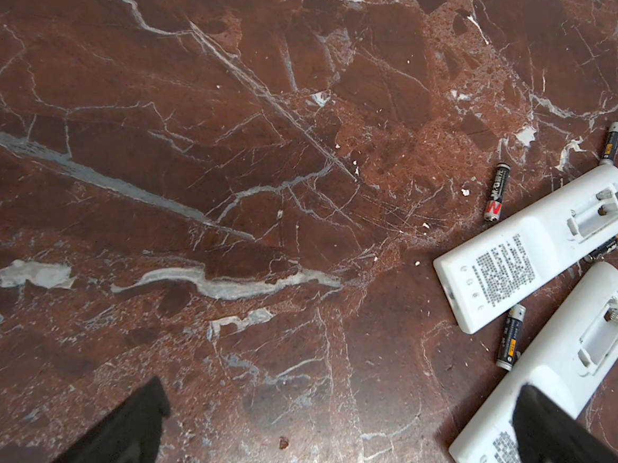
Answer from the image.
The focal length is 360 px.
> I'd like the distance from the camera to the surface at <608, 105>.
About 29.6 cm.
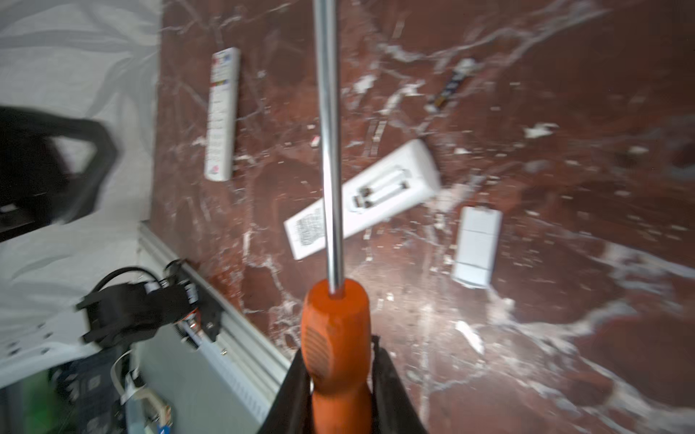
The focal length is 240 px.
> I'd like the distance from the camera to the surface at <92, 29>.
About 49.6 cm.
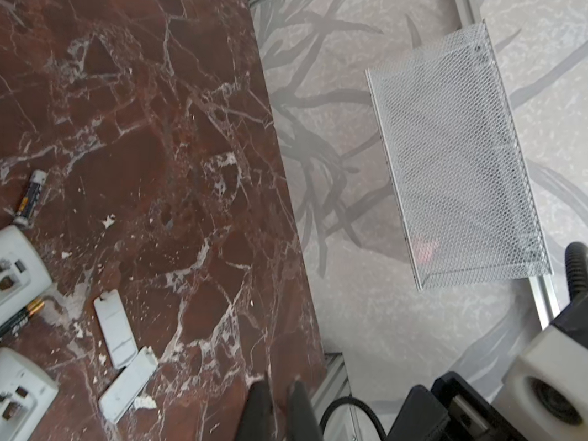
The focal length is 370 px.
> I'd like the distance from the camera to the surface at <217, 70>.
About 55.4 cm.
